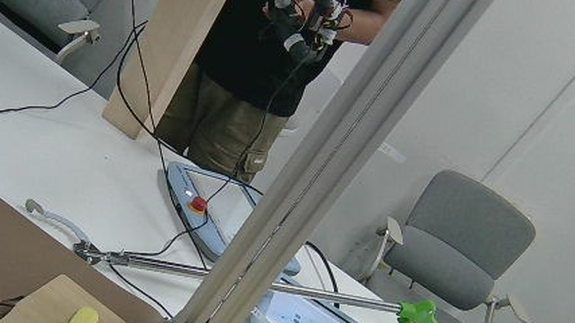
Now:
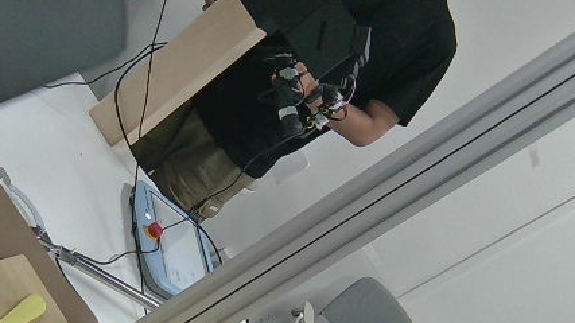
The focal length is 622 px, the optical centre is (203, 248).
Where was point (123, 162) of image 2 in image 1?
[151, 150]
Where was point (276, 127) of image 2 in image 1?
[287, 59]
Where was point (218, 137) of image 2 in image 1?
[236, 91]
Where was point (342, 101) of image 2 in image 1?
[339, 7]
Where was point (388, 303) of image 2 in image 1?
[472, 189]
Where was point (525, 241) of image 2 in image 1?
out of view
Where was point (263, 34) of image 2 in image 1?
out of view
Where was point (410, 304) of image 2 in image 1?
[497, 182]
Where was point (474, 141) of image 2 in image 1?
out of view
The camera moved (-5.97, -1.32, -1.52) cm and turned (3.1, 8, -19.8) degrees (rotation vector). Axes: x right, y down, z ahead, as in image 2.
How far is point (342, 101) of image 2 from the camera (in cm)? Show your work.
In image 1: (339, 7)
Lens distortion: small
With the camera's turn undone = (339, 7) rotated by (-3.1, -8, 19.8) degrees = (314, 93)
Parallax in x = 314 - 342 = -28 px
Pixels from centre = 314 - 203 = 111 px
Depth = (focal length · move right - pixels from centre · move ahead) / parallax = (622 · (-5.97) - 111 · (-1.52)) / (-28) = (-3713.34 - (-168.72)) / (-28) = -3544.62 / (-28) = 126.6 cm
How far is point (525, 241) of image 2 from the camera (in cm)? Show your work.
In image 1: out of view, so can't triangulate
Estimated depth ≈ 234.7 cm
